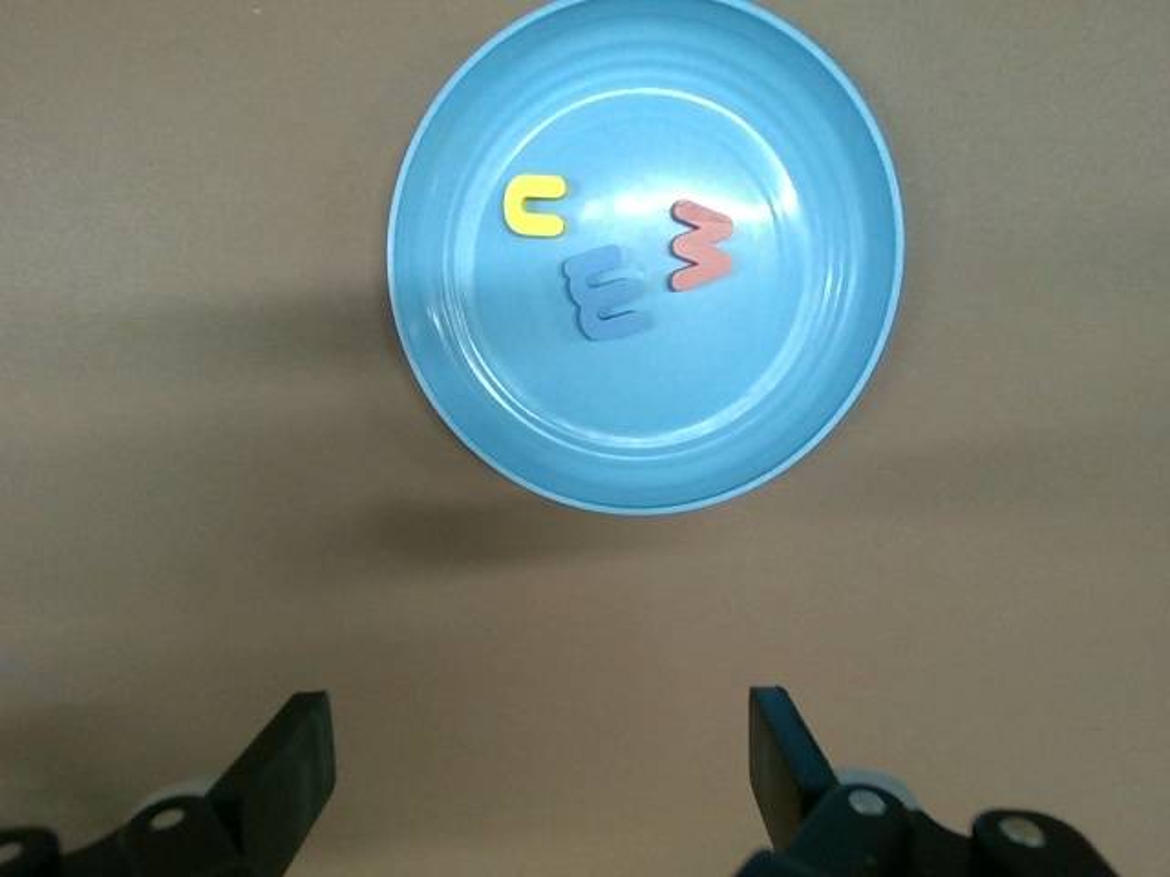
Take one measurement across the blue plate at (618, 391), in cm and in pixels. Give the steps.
Real size ≈ 19.6 cm
Edge pixels: (388, 256), (902, 256)
Apparent size = 902 − 388 = 514 px
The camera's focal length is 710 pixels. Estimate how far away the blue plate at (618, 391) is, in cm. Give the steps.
Distance = focal length × real size / apparent size = 710 × 19.6 / 514 = 27.1 cm
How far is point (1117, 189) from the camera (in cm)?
28.6
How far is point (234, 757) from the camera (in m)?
0.36
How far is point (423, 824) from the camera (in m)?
0.37
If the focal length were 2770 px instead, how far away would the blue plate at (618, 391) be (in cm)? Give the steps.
Distance = focal length × real size / apparent size = 2770 × 19.6 / 514 = 105.6 cm
